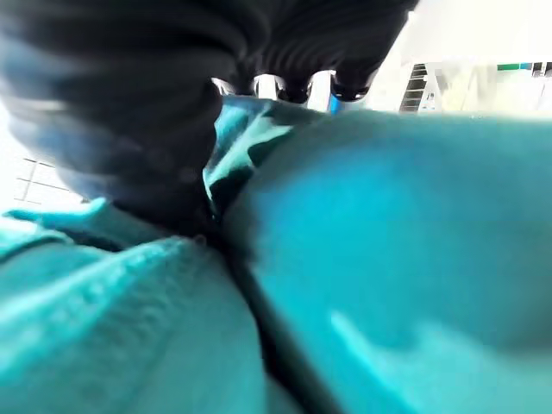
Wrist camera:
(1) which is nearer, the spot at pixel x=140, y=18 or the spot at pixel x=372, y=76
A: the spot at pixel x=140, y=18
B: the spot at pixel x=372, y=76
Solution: A
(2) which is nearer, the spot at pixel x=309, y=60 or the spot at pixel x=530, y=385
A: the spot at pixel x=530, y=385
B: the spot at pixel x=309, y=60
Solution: A
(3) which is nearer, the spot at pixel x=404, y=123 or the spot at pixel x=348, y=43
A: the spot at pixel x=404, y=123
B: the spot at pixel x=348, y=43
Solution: A
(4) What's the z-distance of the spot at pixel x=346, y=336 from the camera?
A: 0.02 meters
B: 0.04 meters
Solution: B
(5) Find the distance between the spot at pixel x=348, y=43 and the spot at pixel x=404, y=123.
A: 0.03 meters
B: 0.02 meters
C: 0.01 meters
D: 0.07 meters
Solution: A
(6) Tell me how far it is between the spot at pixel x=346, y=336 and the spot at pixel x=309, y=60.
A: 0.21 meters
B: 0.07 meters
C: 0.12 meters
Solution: B
